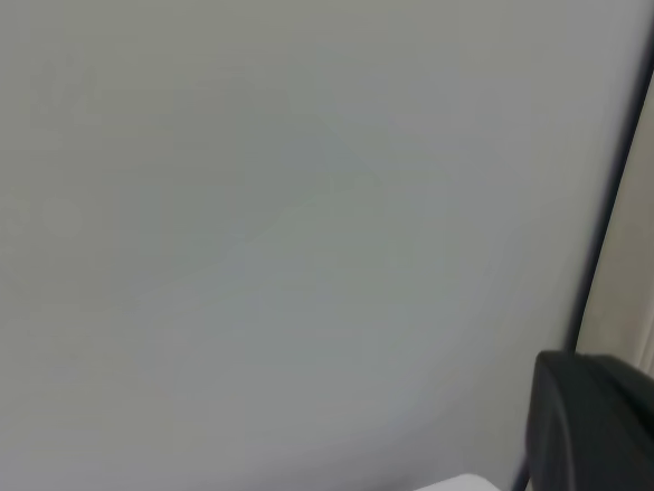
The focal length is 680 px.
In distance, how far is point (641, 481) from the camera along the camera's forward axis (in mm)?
81

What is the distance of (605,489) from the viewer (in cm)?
8.0

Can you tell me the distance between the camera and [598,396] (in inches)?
4.16

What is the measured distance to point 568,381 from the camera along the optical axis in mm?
111

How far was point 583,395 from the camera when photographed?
4.17 inches

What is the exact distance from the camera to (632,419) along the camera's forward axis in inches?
4.02

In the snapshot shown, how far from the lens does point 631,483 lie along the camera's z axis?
3.17 inches

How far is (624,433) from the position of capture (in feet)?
0.315
